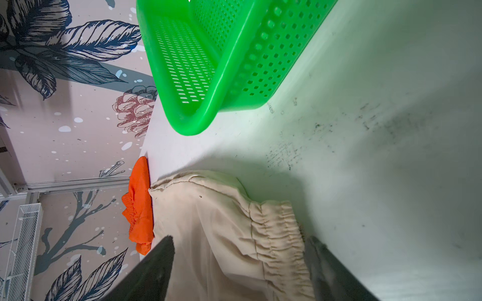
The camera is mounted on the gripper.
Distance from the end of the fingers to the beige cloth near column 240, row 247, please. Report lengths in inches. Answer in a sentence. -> From the fingertips, the distance to the beige cloth near column 240, row 247 comes to 3 in.
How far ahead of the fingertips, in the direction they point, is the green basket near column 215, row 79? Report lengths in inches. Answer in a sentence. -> Ignoring sideways offset, the green basket near column 215, row 79 is ahead of the fingertips along the tool axis by 2 in.
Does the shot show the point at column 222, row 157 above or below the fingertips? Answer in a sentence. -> The point at column 222, row 157 appears above the fingertips in the shot.
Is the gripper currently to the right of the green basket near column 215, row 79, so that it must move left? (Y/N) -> Y.
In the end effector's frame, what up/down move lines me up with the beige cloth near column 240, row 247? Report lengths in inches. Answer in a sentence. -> The TCP, moving up or down in the gripper's frame to center on the beige cloth near column 240, row 247, needs to go 3 in down.
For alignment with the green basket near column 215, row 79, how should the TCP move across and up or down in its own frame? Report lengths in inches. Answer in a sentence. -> To center the green basket near column 215, row 79 on the tool axis, the gripper moves 1 in to the left and 3 in up.
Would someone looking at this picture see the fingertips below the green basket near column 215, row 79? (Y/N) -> Y.
